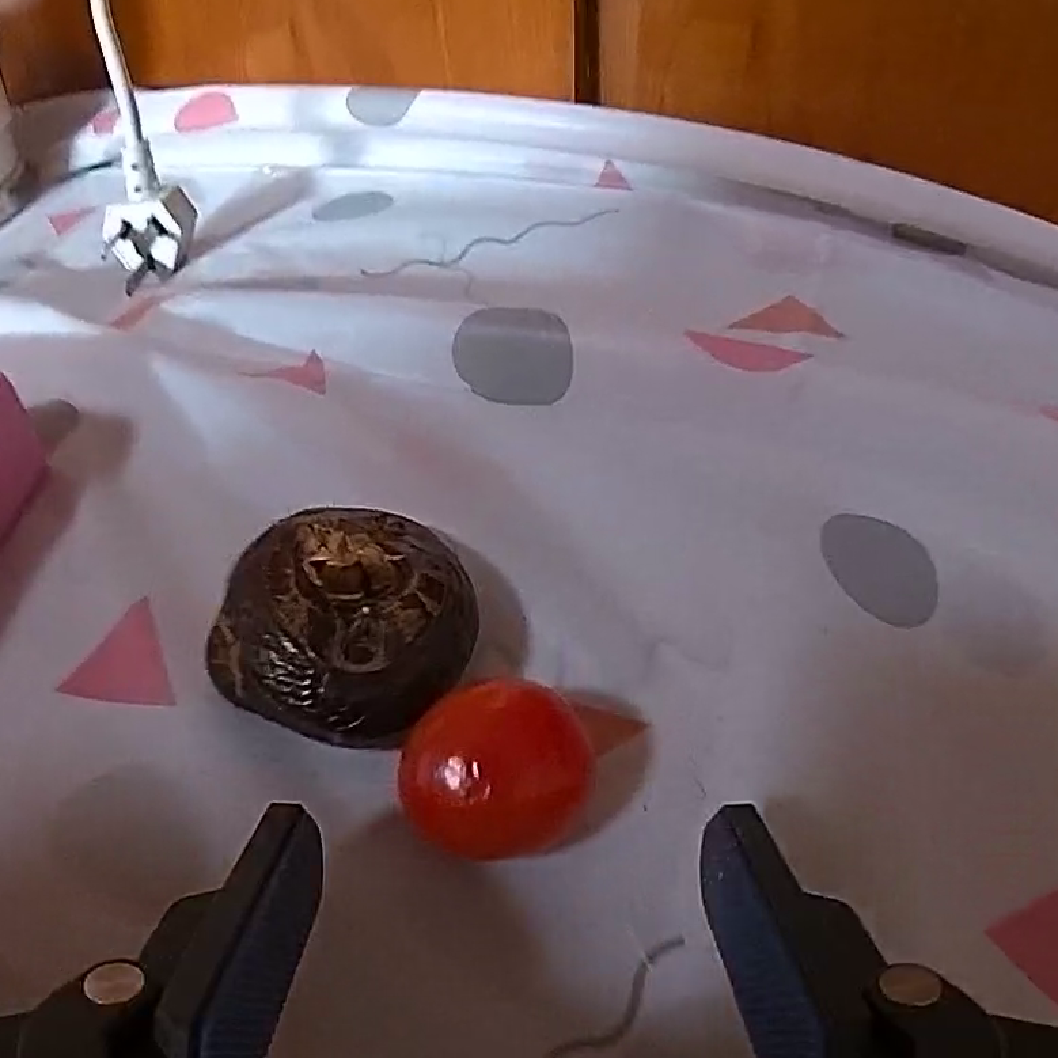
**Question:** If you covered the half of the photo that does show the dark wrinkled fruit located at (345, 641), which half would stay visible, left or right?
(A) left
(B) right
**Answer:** (B) right

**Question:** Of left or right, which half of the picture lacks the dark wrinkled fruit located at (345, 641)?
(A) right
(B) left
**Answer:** (A) right

